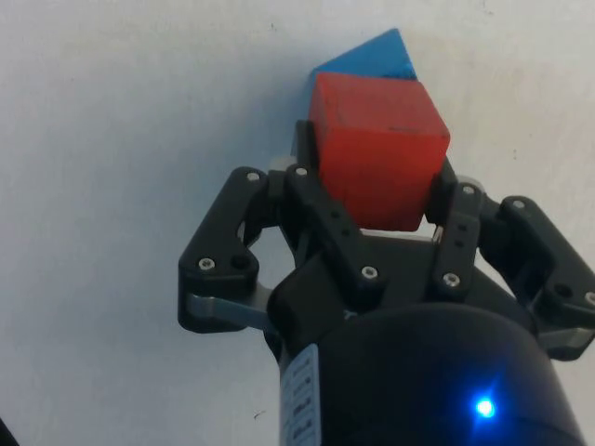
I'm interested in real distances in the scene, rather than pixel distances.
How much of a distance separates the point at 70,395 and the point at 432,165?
1.352ft

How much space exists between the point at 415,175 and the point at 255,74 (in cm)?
15.1

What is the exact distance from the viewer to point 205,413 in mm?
506

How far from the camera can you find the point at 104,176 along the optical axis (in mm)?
355

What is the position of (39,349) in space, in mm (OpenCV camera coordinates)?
(-205, 92, 451)

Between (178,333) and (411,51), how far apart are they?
0.27 meters

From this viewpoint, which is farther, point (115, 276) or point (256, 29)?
point (115, 276)

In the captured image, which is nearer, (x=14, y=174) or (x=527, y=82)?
(x=527, y=82)

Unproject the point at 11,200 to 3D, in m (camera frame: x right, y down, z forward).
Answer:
(-0.184, -0.021, 0.365)

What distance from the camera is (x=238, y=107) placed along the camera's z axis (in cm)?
32.7

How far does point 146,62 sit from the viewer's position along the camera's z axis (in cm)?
31.1

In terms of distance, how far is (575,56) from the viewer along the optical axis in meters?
0.31

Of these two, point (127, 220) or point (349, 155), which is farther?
point (127, 220)

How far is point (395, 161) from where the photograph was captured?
19.3 cm

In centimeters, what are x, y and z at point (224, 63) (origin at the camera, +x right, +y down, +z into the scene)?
(-4.1, -9.3, 31.1)

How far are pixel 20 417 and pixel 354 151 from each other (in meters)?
0.45

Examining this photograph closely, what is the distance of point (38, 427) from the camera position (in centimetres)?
51.4

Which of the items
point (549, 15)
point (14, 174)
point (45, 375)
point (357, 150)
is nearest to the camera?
point (357, 150)

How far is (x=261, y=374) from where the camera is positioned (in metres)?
0.47

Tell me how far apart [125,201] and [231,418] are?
242 mm

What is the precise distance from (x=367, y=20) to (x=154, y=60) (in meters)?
0.12

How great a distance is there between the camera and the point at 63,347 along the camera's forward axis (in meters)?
0.45

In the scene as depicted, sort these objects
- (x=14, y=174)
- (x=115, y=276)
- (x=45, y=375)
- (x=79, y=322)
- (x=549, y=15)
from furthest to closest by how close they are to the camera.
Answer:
(x=45, y=375), (x=79, y=322), (x=115, y=276), (x=14, y=174), (x=549, y=15)
